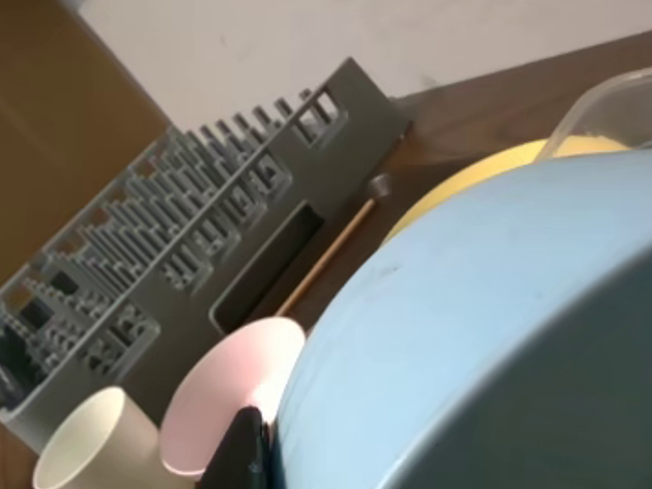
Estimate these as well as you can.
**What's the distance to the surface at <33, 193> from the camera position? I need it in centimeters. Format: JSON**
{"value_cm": 103.2}

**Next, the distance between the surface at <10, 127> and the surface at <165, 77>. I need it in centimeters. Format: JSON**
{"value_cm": 28.7}

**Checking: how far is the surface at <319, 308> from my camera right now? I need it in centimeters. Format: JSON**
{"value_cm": 47.4}

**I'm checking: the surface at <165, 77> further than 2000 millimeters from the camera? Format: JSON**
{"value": false}

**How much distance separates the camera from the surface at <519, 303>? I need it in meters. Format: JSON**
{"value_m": 0.064}

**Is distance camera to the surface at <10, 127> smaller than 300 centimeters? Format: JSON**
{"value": true}

